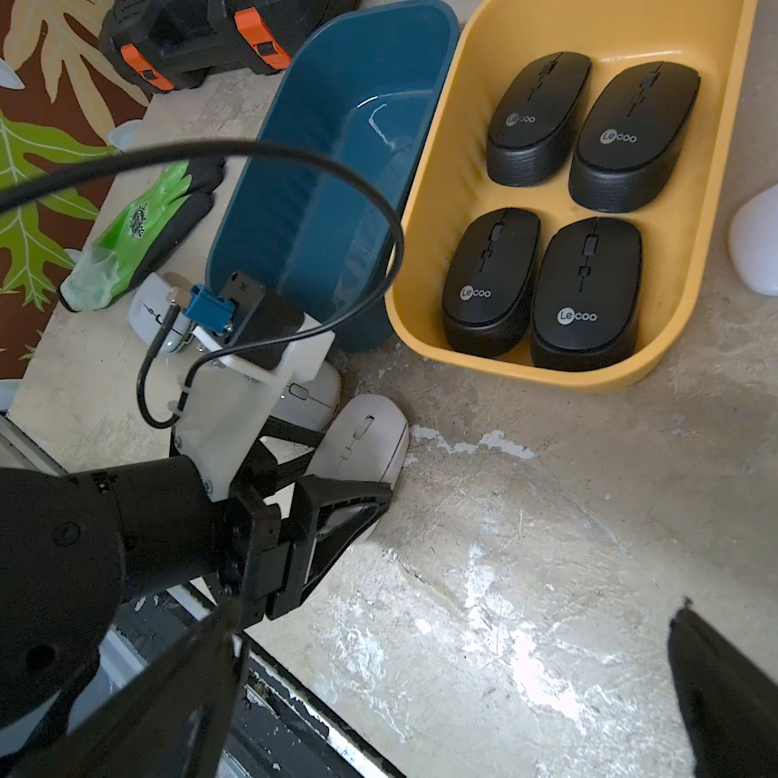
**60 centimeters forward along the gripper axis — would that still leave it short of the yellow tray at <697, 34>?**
Nope

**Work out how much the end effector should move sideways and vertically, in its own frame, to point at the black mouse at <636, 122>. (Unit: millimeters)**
The gripper should go 108 millimeters right and 103 millimeters up.

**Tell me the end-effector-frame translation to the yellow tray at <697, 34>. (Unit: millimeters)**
The fingertips will meet the yellow tray at <697, 34> after a gripper-frame move of 149 millimeters right, 148 millimeters up and 262 millimeters forward.

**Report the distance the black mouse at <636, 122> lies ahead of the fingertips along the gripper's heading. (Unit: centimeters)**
Something like 23 centimeters.

